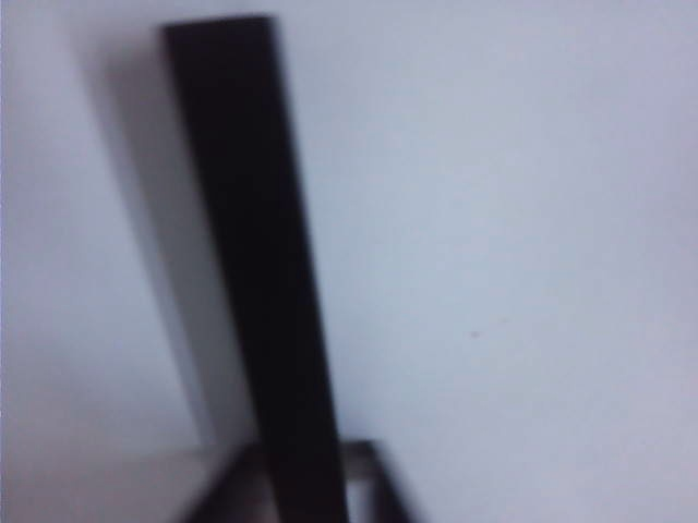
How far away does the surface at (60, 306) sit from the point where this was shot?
approximately 9.1 cm
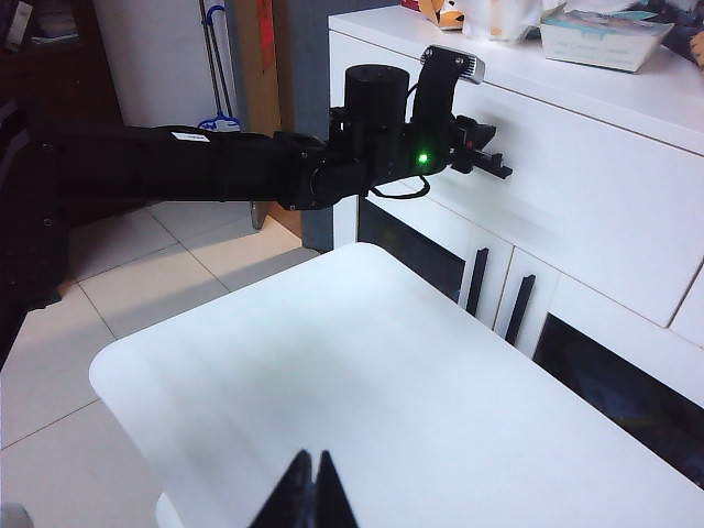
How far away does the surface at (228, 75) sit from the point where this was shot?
approximately 240.7 cm
